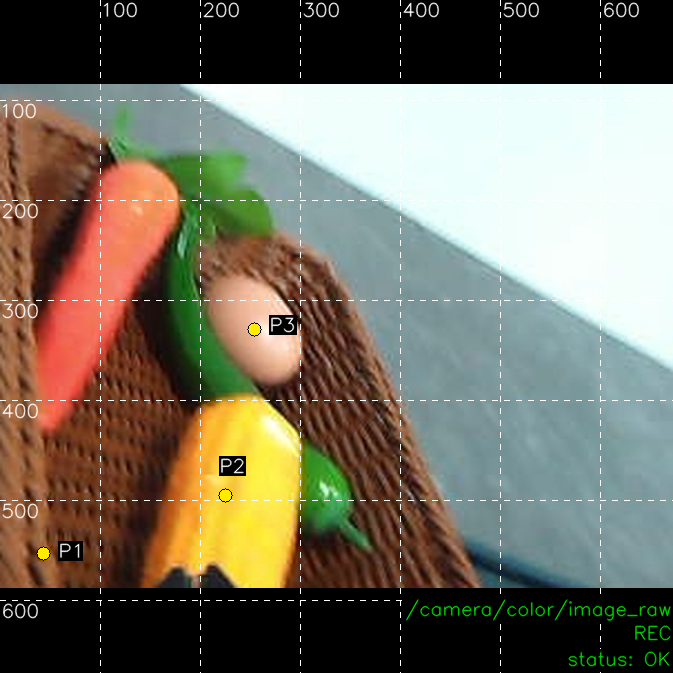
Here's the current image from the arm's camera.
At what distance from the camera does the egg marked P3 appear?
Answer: 0.459m
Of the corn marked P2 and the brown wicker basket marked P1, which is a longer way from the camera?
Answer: the corn
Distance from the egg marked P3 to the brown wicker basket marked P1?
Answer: 0.227m
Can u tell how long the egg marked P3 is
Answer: 0.057m
